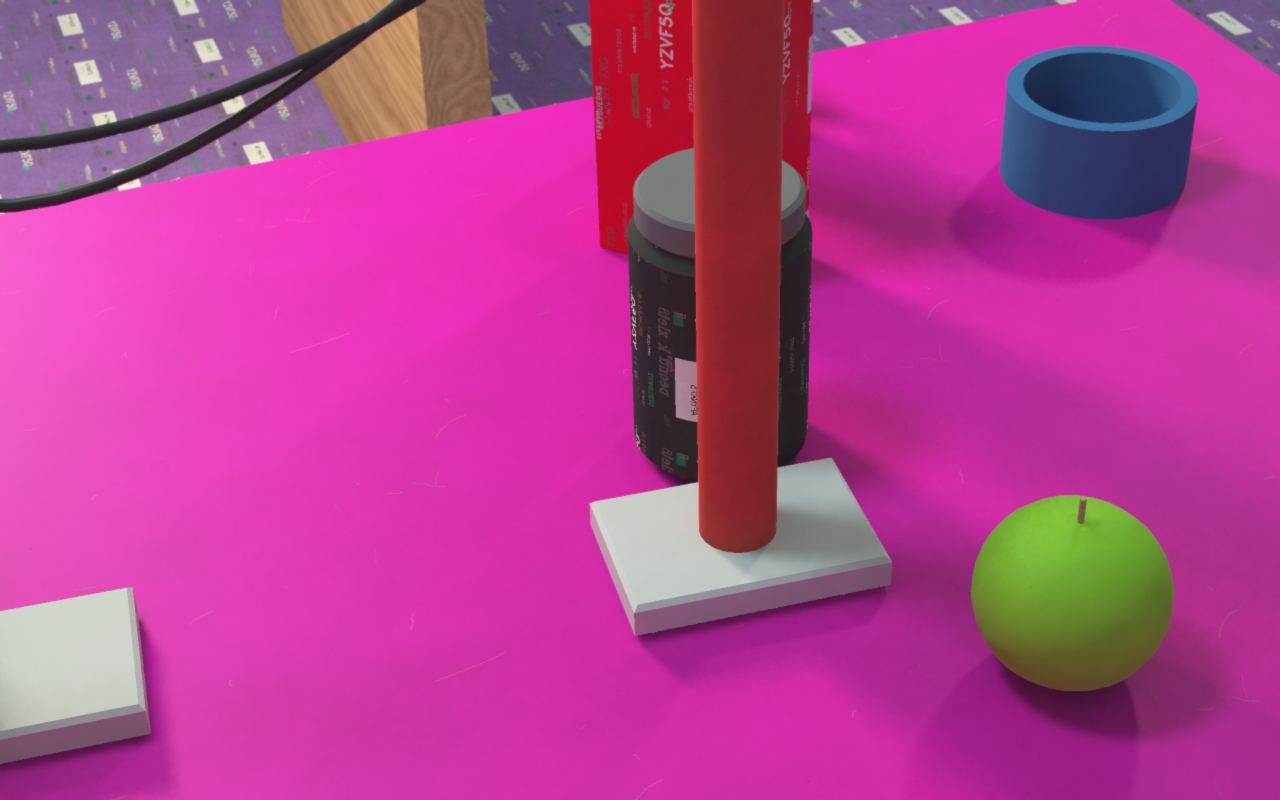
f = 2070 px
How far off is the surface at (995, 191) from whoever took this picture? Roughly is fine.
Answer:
Maybe 1026 mm.
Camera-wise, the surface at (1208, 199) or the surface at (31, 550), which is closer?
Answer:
The surface at (31, 550) is closer to the camera.
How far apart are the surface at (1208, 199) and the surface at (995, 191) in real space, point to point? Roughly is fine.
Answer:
About 103 mm, straight-line.
